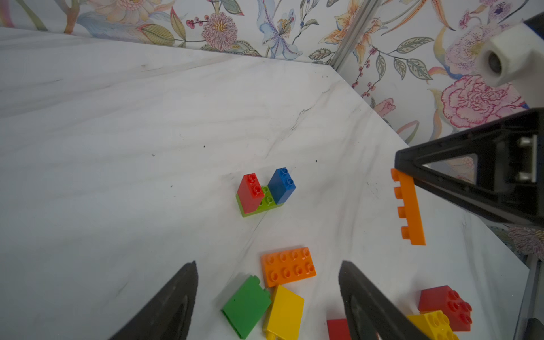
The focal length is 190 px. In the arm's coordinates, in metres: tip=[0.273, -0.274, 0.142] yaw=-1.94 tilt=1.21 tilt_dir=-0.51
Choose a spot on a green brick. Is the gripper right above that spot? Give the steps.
Green brick: pixel (244, 309)
Where the gripper would land: (226, 305)
Error right in the image ≈ 0.017 m
Error up in the image ≈ -0.002 m
Image right, in the arm's axes = (cos(yaw), sin(yaw)) = (cos(-1.94), sin(-1.94)) = (-0.361, -0.933)
Image up, in the arm's axes = (-sin(yaw), cos(yaw)) = (0.933, -0.361)
Move = error right * image right + error up * image up = 0.017 * (-0.361, -0.933) + (-0.002) * (0.933, -0.361) = (-0.008, -0.015) m
Target = tip + move = (0.273, -0.274) + (-0.008, -0.015) = (0.265, -0.289) m
Distance to move = sqrt((-0.008)^2 + (-0.015)^2) = 0.017 m
Lined up (within 0.02 m)? 0.017 < 0.02, so yes
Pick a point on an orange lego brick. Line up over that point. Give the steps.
Orange lego brick: pixel (288, 266)
Where the gripper would land: (226, 305)
Error right in the image ≈ 0.067 m
Error up in the image ≈ 0.039 m
Image right, in the arm's axes = (cos(yaw), sin(yaw)) = (cos(-1.94), sin(-1.94)) = (-0.361, -0.933)
Image up, in the arm's axes = (-sin(yaw), cos(yaw)) = (0.933, -0.361)
Move = error right * image right + error up * image up = 0.067 * (-0.361, -0.933) + 0.039 * (0.933, -0.361) = (0.012, -0.077) m
Target = tip + move = (0.273, -0.274) + (0.012, -0.077) = (0.285, -0.351) m
Distance to move = sqrt(0.012^2 + (-0.077)^2) = 0.078 m
Lined up before the move (within 0.02 m)? 0.078 >= 0.02, so no
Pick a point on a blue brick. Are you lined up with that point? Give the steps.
Blue brick: pixel (282, 187)
Where the gripper would land: (226, 305)
Error right in the image ≈ 0.050 m
Error up in the image ≈ 0.118 m
Image right, in the arm's axes = (cos(yaw), sin(yaw)) = (cos(-1.94), sin(-1.94)) = (-0.361, -0.933)
Image up, in the arm's axes = (-sin(yaw), cos(yaw)) = (0.933, -0.361)
Move = error right * image right + error up * image up = 0.050 * (-0.361, -0.933) + 0.118 * (0.933, -0.361) = (0.092, -0.089) m
Target = tip + move = (0.273, -0.274) + (0.092, -0.089) = (0.365, -0.363) m
Distance to move = sqrt(0.092^2 + (-0.089)^2) = 0.128 m
Lined up (within 0.02 m)? 0.128 >= 0.02, so no
